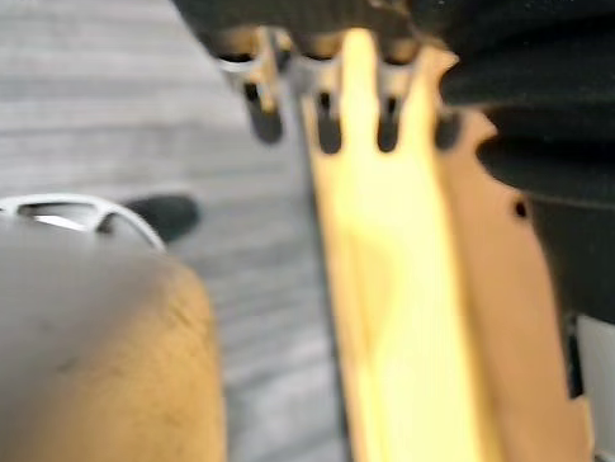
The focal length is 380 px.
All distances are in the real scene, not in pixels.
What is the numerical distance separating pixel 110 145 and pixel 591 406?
22.61 inches

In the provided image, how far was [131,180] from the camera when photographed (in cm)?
53.5

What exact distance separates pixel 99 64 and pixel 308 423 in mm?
585

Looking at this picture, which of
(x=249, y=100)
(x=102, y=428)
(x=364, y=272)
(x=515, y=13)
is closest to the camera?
(x=515, y=13)

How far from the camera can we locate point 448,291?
0.46 m

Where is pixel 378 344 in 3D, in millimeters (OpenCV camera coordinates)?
(82, 130, 434)

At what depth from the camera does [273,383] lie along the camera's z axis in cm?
57.9

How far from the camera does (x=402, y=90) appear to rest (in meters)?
0.14

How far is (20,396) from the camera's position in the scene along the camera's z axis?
86 millimetres

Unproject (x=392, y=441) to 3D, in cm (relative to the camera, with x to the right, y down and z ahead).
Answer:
(9.7, 23.7, 42.9)

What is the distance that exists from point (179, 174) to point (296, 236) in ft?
0.62

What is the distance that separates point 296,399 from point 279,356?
0.233ft

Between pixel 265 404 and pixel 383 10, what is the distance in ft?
1.90

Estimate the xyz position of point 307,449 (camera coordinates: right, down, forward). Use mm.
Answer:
(2, 331, 588)

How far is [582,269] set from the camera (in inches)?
2.41

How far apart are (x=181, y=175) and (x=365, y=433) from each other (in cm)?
40.9

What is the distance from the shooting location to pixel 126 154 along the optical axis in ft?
1.75

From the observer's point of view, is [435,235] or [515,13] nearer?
[515,13]

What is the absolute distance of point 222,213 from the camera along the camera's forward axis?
572 millimetres

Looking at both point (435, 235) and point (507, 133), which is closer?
point (507, 133)

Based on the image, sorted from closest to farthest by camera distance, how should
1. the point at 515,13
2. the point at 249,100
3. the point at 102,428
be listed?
the point at 515,13 → the point at 102,428 → the point at 249,100

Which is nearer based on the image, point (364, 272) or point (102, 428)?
point (102, 428)

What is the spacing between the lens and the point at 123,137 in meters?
0.54
